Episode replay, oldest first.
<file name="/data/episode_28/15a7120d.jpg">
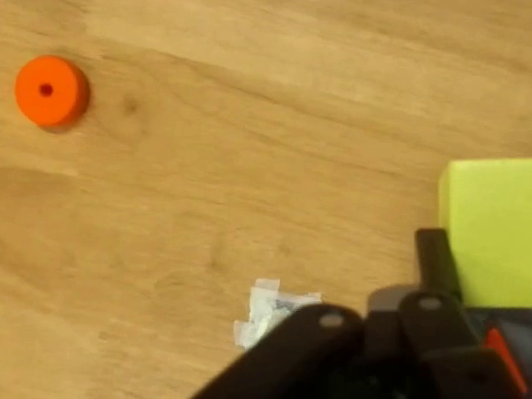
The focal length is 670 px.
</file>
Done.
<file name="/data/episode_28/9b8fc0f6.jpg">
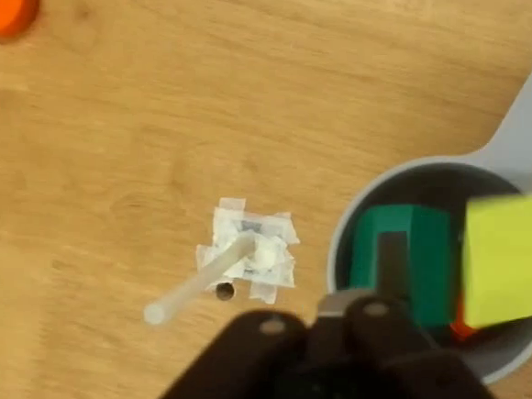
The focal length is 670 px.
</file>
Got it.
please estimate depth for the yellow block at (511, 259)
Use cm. 18.7
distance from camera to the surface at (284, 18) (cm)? 31.5
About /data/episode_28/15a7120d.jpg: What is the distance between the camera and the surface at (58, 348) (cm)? 38.8
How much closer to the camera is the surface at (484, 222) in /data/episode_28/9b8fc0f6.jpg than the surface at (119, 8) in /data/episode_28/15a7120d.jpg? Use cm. 18.3
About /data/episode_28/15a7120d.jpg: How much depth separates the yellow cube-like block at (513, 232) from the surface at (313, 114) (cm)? 19.9
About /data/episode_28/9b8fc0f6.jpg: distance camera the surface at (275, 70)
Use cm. 31.7
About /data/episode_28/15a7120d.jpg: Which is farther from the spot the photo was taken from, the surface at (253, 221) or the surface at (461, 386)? surface at (253, 221)
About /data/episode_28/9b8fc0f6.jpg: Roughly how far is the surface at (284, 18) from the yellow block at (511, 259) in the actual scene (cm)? 17.5
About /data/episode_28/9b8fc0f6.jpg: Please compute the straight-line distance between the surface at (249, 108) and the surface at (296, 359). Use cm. 21.8
